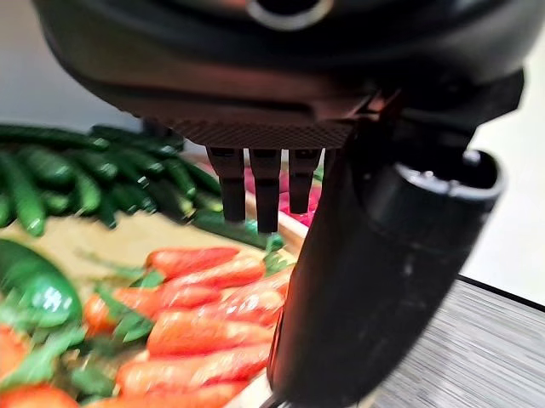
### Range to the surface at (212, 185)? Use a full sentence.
The scene depth at the surface at (212, 185) is 524 mm.

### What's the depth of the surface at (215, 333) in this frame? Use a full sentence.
The range from the camera to the surface at (215, 333) is 228 mm.

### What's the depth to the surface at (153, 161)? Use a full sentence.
In this image, the depth of the surface at (153, 161) is roughly 499 mm.

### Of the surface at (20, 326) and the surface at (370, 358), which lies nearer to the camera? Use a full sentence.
The surface at (20, 326) and the surface at (370, 358) differ in depth, and the closer of them is the surface at (370, 358).

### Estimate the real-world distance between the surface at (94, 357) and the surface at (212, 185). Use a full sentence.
The distance separating the surface at (94, 357) and the surface at (212, 185) is roughly 374 mm.

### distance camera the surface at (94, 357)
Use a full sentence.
The camera sees the surface at (94, 357) at a depth of 187 mm.

